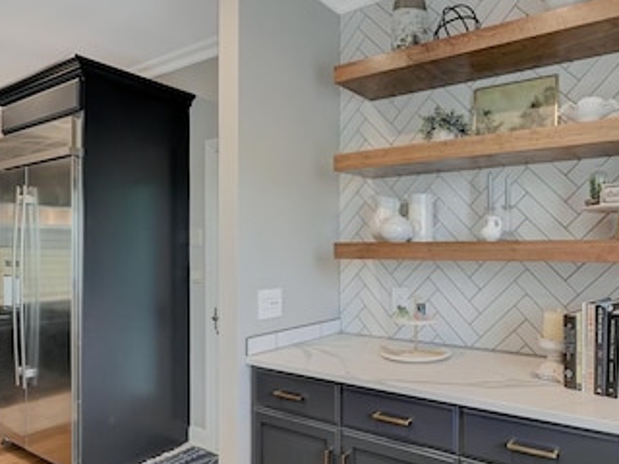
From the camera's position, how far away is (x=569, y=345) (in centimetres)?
133

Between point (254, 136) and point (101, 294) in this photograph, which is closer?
point (254, 136)

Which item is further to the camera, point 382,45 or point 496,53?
point 382,45

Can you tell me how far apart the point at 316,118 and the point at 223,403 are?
1.46 metres

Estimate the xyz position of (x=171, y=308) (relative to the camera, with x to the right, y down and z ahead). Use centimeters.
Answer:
(-87, 54, 335)

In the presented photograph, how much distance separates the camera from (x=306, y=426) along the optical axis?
5.89 ft

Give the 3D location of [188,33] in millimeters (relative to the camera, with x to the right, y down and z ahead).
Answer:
(-702, -1266, 3229)

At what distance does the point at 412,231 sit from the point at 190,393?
225cm

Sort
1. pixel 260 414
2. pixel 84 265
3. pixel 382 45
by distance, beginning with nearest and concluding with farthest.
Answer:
1. pixel 260 414
2. pixel 382 45
3. pixel 84 265

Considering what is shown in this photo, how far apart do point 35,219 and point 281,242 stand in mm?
1866

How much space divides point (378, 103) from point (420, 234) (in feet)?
2.68

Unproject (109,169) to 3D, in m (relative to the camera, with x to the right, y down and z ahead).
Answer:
(-1.13, -0.36, 3.09)

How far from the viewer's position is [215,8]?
2.89 m

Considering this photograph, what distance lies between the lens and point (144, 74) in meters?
3.90

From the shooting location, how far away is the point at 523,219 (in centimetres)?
183

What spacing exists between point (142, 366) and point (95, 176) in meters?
1.21

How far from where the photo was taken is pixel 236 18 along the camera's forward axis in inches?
83.3

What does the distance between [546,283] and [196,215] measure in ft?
8.10

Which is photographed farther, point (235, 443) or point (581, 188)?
point (235, 443)

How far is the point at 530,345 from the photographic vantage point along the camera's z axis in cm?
178

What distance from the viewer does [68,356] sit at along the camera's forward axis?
3.01m

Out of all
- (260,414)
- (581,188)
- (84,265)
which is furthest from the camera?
(84,265)

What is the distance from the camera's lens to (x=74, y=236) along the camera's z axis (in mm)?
2991
